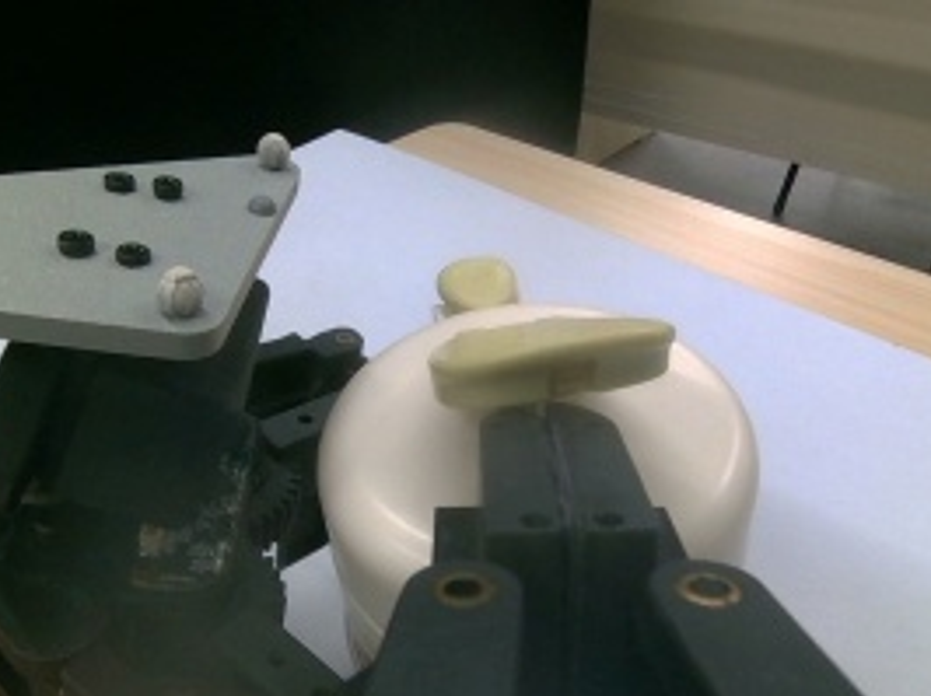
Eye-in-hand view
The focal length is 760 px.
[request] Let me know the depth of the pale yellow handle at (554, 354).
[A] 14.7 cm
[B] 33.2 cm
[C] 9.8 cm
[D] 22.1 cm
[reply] [C] 9.8 cm
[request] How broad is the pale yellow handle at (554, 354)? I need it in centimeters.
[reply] 1.0 cm
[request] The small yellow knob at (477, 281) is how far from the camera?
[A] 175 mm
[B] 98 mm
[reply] [A] 175 mm
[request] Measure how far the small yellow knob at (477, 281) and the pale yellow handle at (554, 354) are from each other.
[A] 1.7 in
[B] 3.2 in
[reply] [B] 3.2 in
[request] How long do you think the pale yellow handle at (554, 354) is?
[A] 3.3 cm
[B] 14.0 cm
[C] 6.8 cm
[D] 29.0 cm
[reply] [A] 3.3 cm
